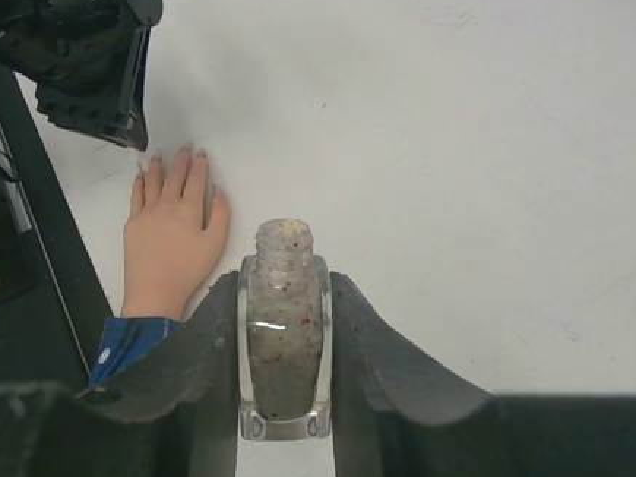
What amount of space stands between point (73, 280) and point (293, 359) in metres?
0.439

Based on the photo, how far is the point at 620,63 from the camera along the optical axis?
0.594 m

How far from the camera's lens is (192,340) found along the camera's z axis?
0.322 feet

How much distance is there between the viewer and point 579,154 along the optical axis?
538mm

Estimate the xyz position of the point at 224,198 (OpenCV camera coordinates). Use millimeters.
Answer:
(-86, -37, 519)

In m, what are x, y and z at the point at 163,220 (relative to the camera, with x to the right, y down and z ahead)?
(-0.132, -0.016, 0.479)

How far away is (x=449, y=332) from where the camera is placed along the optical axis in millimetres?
454

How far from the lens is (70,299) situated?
1.616 feet

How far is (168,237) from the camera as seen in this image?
0.471 m

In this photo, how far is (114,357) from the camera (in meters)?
0.402

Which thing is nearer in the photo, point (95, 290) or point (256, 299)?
point (256, 299)

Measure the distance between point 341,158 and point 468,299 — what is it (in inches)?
7.17

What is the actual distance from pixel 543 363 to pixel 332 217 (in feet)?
0.687

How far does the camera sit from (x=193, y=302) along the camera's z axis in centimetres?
47.8

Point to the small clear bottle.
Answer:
(285, 353)

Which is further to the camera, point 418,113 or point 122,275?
point 418,113

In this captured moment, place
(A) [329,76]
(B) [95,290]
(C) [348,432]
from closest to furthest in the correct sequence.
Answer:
1. (C) [348,432]
2. (B) [95,290]
3. (A) [329,76]
